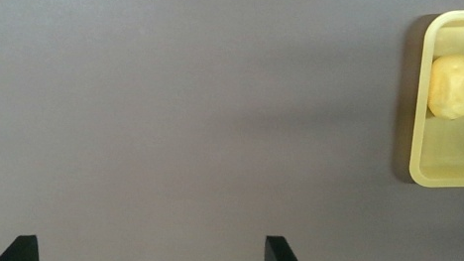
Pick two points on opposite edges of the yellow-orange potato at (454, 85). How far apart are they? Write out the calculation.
Real span ≈ 8.9 cm
Opposite edges: (450, 119), (458, 54)
Span in the image = √((458 - 450)² + (119 - 54)²) = 65 px
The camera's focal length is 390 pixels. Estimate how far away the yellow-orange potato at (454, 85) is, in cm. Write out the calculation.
Depth = focal length · real span / span in the image = 390 · 8.9 / 65 = 53.4 cm
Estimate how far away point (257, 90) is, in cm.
58.0
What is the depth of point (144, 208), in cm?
64.3
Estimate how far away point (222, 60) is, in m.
0.572
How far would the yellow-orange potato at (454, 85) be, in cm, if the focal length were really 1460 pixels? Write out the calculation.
Depth = focal length · real span / span in the image = 1460 · 8.9 / 65 = 199.9 cm
